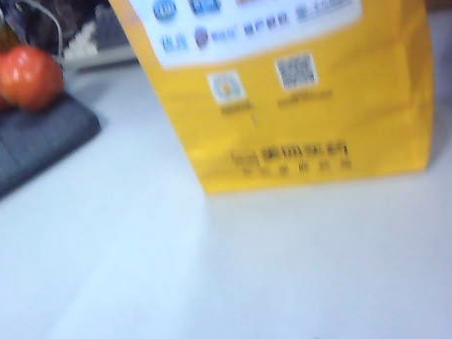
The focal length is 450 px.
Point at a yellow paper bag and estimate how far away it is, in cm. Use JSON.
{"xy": [299, 127], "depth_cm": 27.7}
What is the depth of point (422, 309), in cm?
22.0
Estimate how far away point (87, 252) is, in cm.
35.4
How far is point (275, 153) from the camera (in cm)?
29.7
